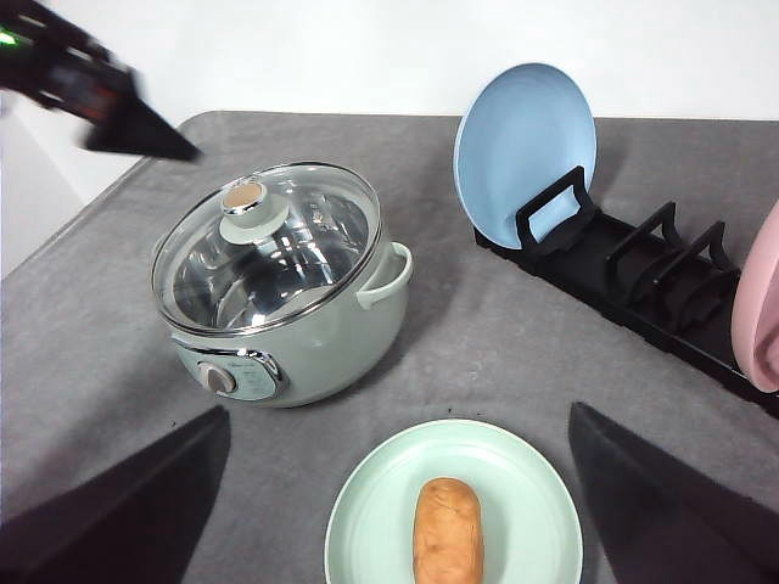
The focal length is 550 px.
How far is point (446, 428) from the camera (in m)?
0.50
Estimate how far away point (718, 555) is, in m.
0.08
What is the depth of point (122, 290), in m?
0.79
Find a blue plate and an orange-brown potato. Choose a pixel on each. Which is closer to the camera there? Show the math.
Blue plate: at (526, 130), depth ≈ 62.3 cm
Orange-brown potato: at (447, 522), depth ≈ 40.9 cm
Compare the depths: 40.9 < 62.3
Closer: orange-brown potato
